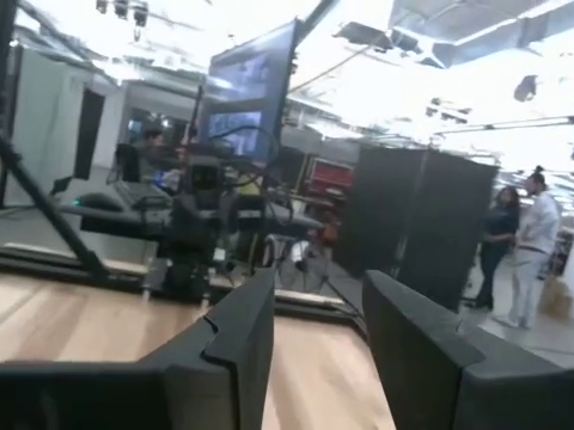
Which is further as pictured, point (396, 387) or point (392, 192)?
point (392, 192)

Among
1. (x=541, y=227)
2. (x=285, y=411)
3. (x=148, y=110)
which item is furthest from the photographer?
(x=148, y=110)

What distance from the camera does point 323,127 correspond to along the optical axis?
198.75 inches

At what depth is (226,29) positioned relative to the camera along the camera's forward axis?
15.633 feet

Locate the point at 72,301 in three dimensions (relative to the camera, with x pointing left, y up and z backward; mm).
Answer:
(345, -139, -615)

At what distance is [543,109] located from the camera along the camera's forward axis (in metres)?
4.877

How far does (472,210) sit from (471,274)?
84.9 cm

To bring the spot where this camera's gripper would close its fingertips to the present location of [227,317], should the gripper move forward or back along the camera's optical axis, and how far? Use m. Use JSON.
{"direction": "back", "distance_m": 0.035}

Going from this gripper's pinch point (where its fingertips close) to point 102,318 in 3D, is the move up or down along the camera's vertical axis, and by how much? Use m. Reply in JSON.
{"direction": "down", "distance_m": 0.139}

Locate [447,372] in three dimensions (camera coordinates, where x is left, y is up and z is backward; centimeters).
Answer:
(-2.6, -2.5, -6.2)

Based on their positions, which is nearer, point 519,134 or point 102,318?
point 102,318

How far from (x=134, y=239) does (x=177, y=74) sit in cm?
419.9

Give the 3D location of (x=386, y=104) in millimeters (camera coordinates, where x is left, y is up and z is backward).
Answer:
(-1318, 1464, -5146)

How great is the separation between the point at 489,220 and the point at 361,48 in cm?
264.6

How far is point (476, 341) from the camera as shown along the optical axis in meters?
0.066

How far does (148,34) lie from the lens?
469.7 cm

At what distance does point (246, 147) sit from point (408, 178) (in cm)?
347.8

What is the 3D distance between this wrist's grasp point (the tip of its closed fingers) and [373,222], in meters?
4.621

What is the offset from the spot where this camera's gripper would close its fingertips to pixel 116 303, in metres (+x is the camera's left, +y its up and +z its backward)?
(0.295, -0.130, -0.536)

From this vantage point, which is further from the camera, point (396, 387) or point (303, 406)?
point (303, 406)

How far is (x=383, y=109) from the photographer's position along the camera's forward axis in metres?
5.148

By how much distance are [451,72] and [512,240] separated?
2273 millimetres

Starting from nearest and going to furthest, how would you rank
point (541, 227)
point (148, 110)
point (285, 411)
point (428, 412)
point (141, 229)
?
point (428, 412), point (285, 411), point (141, 229), point (541, 227), point (148, 110)

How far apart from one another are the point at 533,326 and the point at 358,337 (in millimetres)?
4421

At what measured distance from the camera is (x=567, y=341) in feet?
13.129

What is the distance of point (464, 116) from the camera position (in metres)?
5.096

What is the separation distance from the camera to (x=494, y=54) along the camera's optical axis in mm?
4596
